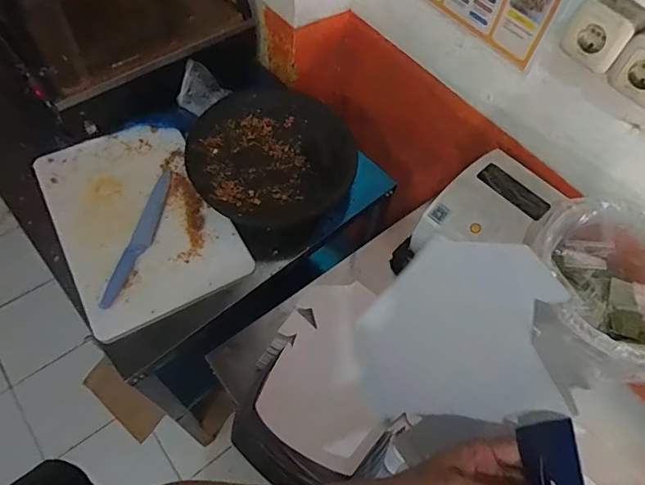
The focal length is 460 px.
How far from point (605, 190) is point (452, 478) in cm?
62.5

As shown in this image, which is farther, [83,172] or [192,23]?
[192,23]

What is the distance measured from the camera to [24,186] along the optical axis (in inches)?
35.69

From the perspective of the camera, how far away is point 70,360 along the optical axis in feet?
4.926

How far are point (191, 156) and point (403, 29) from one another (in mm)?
514

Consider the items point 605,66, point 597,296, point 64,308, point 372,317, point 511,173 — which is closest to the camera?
point 372,317

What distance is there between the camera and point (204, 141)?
94.4cm

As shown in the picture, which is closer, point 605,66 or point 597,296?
point 605,66

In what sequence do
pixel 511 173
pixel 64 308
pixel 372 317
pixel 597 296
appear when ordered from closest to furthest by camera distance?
pixel 372 317, pixel 597 296, pixel 511 173, pixel 64 308

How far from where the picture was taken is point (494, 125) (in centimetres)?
89.8

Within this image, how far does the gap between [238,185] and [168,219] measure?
6.01 inches

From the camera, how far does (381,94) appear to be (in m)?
1.164

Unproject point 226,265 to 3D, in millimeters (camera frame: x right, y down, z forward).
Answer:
(-181, 44, 873)

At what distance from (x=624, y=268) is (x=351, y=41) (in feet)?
2.453

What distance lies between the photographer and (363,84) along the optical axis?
118.9 centimetres

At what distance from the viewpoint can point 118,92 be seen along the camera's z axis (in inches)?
38.15

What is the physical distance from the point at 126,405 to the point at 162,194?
633mm

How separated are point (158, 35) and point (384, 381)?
869 millimetres

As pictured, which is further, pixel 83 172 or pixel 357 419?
pixel 83 172

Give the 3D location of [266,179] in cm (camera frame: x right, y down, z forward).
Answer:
(-11.3, -12.7, 93.6)

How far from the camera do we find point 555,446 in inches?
13.81

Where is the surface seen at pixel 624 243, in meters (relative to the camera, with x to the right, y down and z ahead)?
(0.497, 0.002, 0.762)

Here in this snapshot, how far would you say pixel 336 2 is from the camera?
1001 mm
